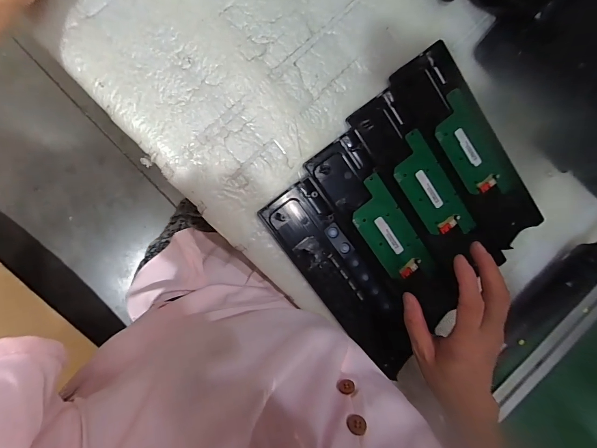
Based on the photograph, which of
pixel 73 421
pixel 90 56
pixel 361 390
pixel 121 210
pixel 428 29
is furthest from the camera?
pixel 121 210

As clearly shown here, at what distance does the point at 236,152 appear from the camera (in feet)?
1.120

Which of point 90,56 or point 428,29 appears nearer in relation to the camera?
point 90,56

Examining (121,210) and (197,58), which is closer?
(197,58)

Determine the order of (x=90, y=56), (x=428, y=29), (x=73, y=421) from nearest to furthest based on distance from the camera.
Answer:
(x=73, y=421), (x=90, y=56), (x=428, y=29)

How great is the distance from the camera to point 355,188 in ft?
1.188

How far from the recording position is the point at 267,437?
170 mm

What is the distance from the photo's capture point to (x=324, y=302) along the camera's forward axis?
1.196 ft

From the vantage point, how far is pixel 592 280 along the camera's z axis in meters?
0.415

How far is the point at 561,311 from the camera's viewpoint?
16.53 inches

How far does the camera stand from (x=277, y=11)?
1.106 feet

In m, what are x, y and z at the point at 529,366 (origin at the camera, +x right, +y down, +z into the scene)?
(0.306, 0.189, 0.436)

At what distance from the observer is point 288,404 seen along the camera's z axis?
0.186m

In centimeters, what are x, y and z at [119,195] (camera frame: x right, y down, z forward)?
(-59.1, -9.4, 105.3)

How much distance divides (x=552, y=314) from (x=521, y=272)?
0.066m

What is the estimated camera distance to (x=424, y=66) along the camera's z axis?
36.6cm

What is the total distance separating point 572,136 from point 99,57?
2.553 feet

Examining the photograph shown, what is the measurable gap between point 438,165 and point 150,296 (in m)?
0.383

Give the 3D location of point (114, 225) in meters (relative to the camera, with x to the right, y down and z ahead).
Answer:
(-0.601, 0.003, 1.045)

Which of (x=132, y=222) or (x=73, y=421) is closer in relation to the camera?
(x=73, y=421)

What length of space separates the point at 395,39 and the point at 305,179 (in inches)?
7.39

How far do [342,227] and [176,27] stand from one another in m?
0.266

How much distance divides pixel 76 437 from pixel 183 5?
1.181 feet
